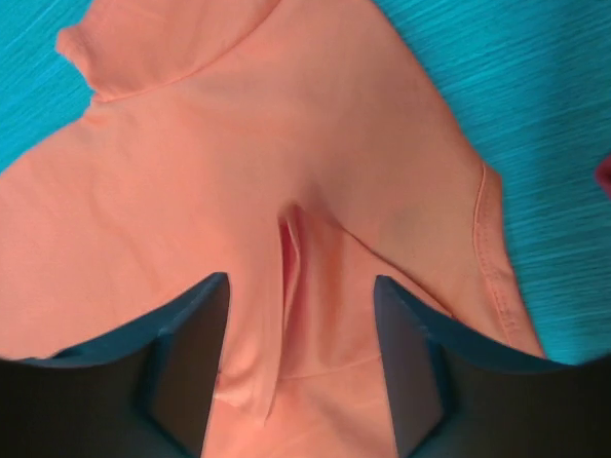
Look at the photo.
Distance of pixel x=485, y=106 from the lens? About 191 millimetres
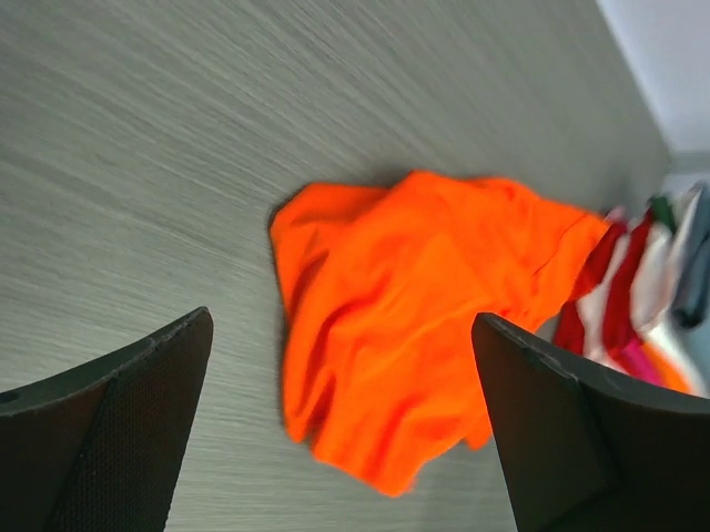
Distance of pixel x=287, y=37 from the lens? About 294 millimetres
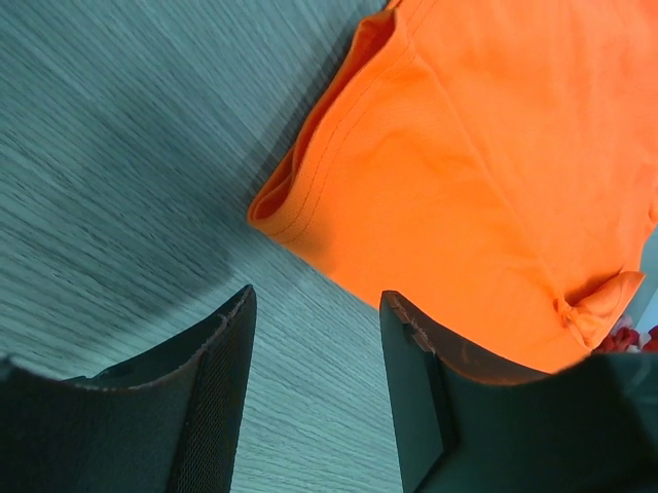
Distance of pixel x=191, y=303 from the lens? About 150 millimetres
